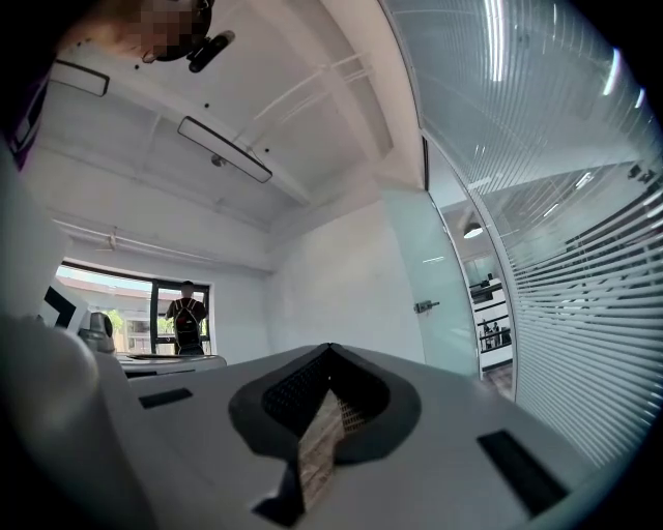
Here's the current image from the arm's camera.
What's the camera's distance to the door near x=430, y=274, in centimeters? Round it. Its depth is about 116 centimeters.
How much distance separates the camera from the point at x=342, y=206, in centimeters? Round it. The point at x=342, y=206 sits about 243 centimeters away.
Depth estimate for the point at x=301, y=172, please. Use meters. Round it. I'd estimate 2.35 meters.
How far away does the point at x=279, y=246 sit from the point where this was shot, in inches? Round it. Approximately 115 inches.
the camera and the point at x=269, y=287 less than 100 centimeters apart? no
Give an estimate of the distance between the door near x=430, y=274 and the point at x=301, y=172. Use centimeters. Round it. About 243 centimeters, straight-line.
